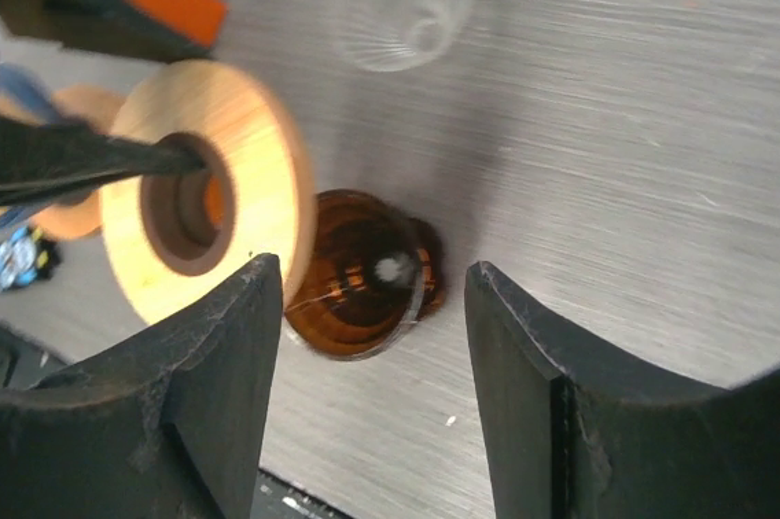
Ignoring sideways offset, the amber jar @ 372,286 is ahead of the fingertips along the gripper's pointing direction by 14.9 cm.
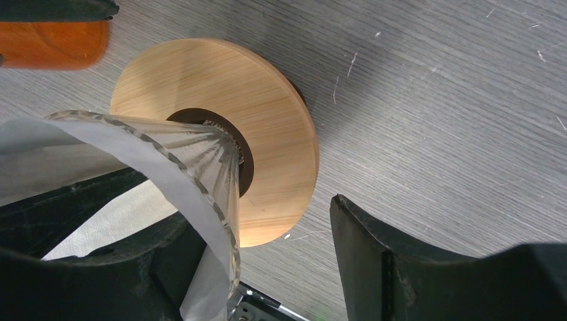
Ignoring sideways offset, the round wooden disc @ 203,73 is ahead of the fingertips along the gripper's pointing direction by 3.5 cm.
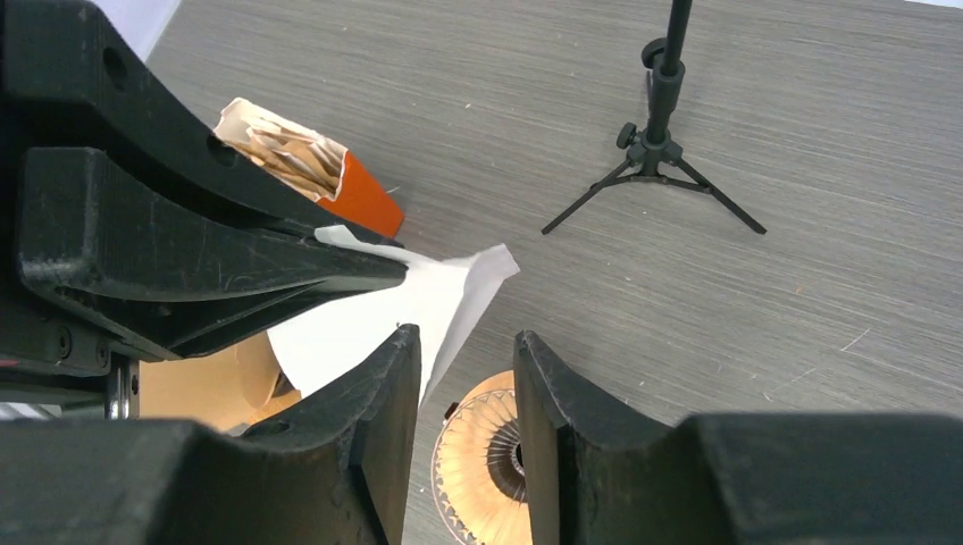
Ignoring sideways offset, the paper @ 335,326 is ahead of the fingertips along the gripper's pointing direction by 3.7 cm.
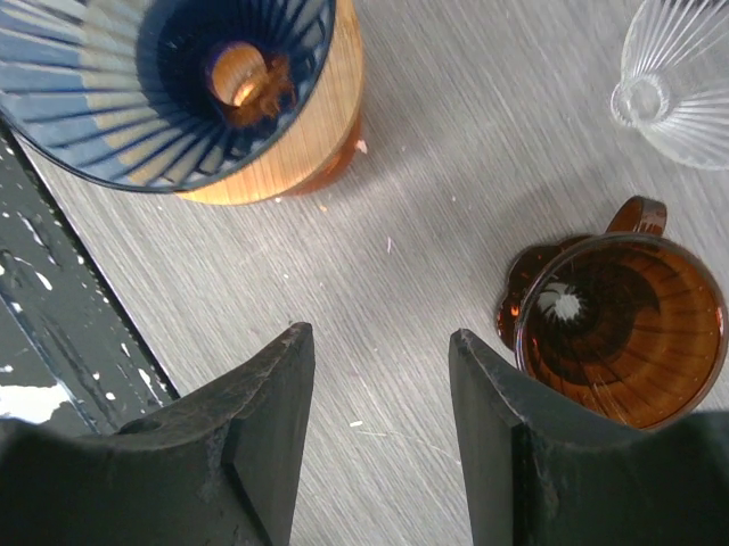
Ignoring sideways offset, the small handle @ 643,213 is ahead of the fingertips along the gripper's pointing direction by 10.1 cm.
